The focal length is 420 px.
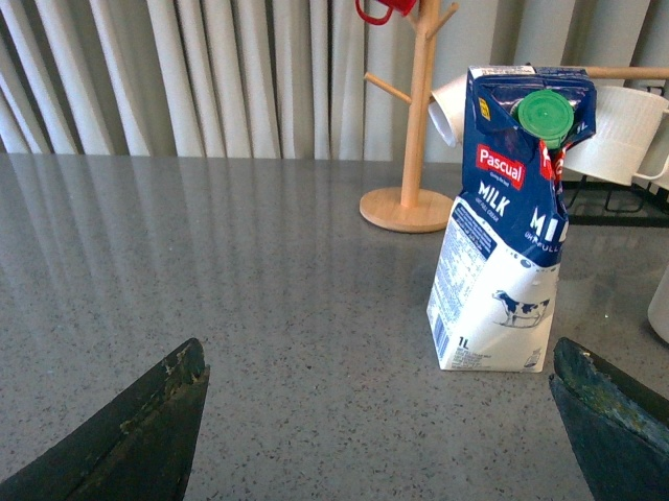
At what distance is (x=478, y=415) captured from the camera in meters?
0.265

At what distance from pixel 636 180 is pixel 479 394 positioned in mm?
381

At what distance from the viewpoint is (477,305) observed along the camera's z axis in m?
0.264

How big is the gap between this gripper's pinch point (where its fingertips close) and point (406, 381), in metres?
0.203

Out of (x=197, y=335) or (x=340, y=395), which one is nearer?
(x=340, y=395)

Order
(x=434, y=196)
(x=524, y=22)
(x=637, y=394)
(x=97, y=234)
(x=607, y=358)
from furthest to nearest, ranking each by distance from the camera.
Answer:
1. (x=524, y=22)
2. (x=434, y=196)
3. (x=97, y=234)
4. (x=607, y=358)
5. (x=637, y=394)

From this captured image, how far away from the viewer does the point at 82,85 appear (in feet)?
2.311

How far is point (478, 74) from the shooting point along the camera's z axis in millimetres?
241

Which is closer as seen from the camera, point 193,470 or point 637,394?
point 637,394

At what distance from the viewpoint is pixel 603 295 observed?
38.8 centimetres

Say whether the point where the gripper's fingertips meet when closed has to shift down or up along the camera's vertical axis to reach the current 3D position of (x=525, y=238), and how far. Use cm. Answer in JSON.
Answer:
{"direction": "up", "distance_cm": 3.2}

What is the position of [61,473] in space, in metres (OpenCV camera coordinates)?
(-0.040, 0.032, 0.060)

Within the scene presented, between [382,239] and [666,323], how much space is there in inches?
10.58

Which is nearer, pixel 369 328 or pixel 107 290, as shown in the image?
pixel 369 328

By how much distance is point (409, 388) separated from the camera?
11.18 inches

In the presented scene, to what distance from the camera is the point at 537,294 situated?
24.1 cm

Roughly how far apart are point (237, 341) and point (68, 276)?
0.668ft

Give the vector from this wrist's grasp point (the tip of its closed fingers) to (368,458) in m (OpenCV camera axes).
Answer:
(0.011, 0.094, 0.135)

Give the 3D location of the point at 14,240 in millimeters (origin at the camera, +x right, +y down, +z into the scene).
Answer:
(-359, -18, 463)

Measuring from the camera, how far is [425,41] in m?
0.428

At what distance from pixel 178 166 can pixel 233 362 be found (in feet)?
1.660

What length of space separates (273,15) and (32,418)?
2.011 ft

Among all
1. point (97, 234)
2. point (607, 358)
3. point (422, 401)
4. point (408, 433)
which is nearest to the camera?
point (408, 433)

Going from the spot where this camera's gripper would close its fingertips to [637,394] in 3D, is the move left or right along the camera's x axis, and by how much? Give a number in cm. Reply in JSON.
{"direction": "right", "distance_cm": 4.8}

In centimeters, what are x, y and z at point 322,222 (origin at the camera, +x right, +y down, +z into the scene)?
(-1.5, -4.3, 52.1)

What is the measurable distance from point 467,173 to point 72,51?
71.1 centimetres

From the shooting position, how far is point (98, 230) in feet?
1.612
